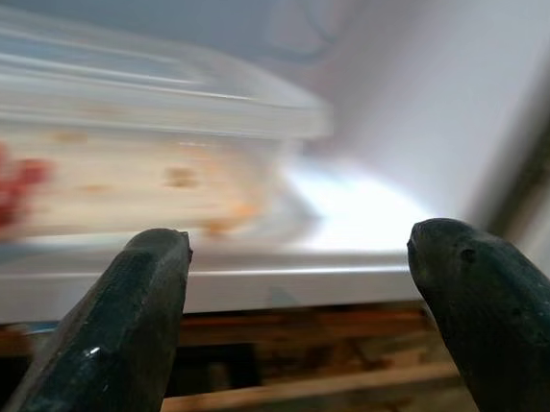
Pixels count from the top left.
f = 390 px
the spot at x=510, y=334 depth (from camera) (meters) = 0.064
shallower of the spot at x=517, y=85 and the spot at x=360, y=14 = spot at x=517, y=85
est. distance the spot at x=510, y=334 to the spot at x=238, y=404 (meters) = 0.111
dist the spot at x=492, y=397 to the spot at x=20, y=278 (meters) = 0.132
the spot at x=238, y=404 depth (from camera) (meters) = 0.146
